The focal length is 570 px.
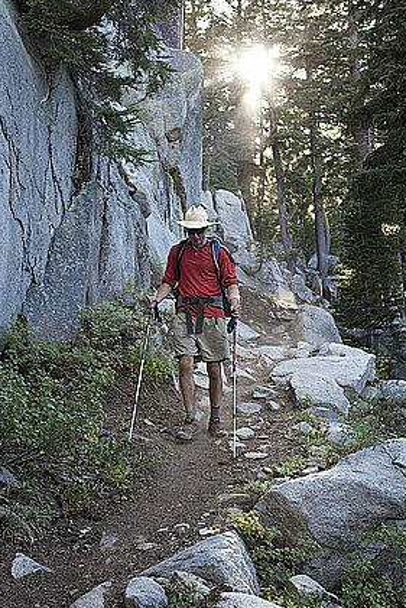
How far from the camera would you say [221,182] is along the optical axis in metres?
36.8

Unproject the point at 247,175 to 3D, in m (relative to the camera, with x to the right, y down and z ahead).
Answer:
(3.06, -8.80, 38.76)

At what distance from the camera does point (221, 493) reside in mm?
6024

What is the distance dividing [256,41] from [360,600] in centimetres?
2811

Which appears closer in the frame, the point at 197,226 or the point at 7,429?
the point at 7,429

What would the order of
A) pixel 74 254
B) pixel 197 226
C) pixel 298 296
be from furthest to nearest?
pixel 298 296 → pixel 74 254 → pixel 197 226

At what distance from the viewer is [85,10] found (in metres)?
8.20

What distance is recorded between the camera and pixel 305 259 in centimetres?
3848

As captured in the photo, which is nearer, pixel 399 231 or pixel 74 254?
pixel 74 254

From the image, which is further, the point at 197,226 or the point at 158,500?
the point at 197,226

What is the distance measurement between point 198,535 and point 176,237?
46.6 ft

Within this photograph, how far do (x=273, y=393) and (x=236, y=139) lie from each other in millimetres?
24555

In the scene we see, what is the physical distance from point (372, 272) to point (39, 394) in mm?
13905

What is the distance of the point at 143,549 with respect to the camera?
15.6 feet

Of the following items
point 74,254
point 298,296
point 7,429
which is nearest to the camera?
point 7,429

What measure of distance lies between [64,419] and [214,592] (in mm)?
2200

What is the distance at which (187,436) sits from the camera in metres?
7.71

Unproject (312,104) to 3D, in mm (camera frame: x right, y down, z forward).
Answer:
(4983, -9056, 25664)

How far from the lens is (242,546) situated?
442cm

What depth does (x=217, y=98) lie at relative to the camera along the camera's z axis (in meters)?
30.2

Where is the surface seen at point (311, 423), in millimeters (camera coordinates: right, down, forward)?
(1560, 1722, 8318)

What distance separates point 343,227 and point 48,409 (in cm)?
1542

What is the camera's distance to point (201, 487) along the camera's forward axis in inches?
245
